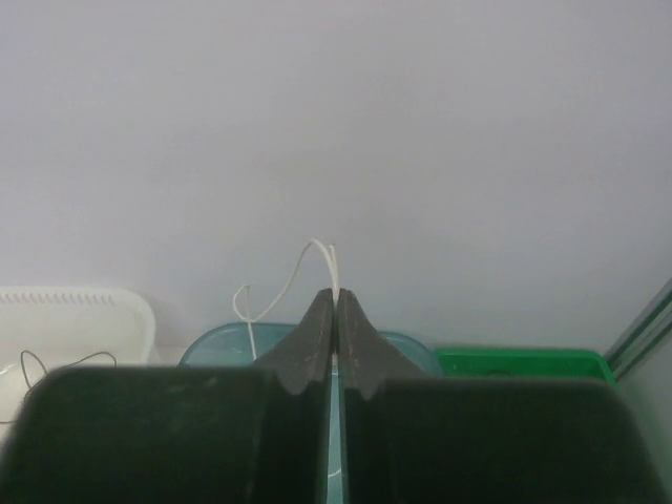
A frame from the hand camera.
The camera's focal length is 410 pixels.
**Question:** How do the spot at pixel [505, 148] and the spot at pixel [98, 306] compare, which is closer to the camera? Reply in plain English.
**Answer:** Of the spot at pixel [98, 306] and the spot at pixel [505, 148], the one nearer the lens is the spot at pixel [505, 148].

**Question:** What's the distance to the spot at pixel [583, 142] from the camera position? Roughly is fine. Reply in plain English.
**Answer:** The spot at pixel [583, 142] lies at roughly 368 millimeters from the camera.

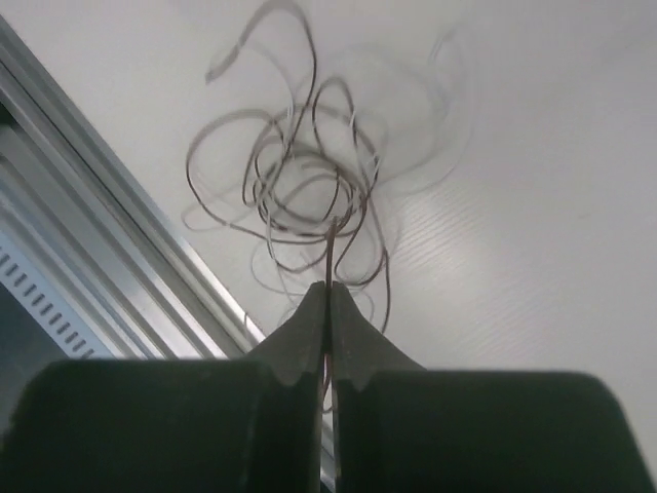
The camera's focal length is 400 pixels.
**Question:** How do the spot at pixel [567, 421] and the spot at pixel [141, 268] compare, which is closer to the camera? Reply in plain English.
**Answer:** Of the spot at pixel [141, 268] and the spot at pixel [567, 421], the one nearer the lens is the spot at pixel [567, 421].

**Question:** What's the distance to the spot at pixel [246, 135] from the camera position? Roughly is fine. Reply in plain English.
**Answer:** The spot at pixel [246, 135] lies at roughly 315 millimeters from the camera.

